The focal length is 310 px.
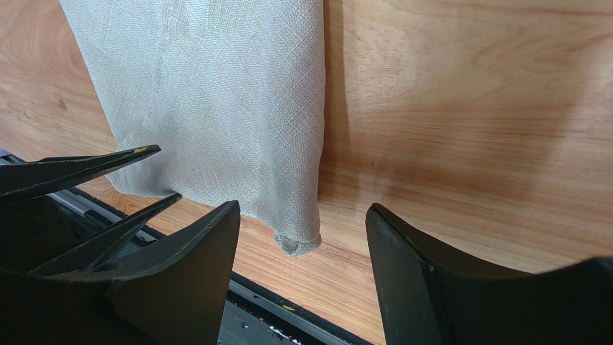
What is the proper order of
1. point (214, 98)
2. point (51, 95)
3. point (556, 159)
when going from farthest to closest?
point (51, 95), point (214, 98), point (556, 159)

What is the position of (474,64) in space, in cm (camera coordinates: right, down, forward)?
(6.3, -3.9, 11.2)

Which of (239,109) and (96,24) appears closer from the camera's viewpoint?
(239,109)

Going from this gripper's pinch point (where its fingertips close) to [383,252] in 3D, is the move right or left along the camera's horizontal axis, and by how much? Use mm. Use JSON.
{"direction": "right", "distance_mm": 30}

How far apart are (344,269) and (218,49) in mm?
147

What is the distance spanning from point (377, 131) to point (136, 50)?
0.583ft

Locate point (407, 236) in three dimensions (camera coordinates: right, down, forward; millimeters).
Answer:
(33, 20, 96)

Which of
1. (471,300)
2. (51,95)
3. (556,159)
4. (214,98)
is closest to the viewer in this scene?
(471,300)

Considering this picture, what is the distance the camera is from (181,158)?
21.7 cm

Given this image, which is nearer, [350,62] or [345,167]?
[350,62]

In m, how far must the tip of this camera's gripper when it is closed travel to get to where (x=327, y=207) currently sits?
0.03

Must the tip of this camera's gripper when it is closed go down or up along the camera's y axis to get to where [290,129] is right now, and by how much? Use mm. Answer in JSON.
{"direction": "up", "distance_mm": 38}

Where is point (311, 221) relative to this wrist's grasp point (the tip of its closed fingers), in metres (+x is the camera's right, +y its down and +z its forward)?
(0.005, 0.009, 0.010)

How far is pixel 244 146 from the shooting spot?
18.3 centimetres

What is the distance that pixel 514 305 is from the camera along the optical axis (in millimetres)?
48

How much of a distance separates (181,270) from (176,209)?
212mm

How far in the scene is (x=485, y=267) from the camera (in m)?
0.07

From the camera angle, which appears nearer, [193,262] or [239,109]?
[193,262]

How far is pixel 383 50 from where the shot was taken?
128 mm

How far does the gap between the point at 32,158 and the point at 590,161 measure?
0.63 meters

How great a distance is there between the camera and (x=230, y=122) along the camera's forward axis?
0.600ft

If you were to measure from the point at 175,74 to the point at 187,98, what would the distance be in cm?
1.7

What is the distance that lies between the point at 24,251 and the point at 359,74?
20.6 centimetres

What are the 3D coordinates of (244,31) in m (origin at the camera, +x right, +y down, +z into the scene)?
(-0.030, -0.070, 0.155)

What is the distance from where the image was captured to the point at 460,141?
12.5 cm

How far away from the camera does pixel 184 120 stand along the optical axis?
0.20 m

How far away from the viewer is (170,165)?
225 mm
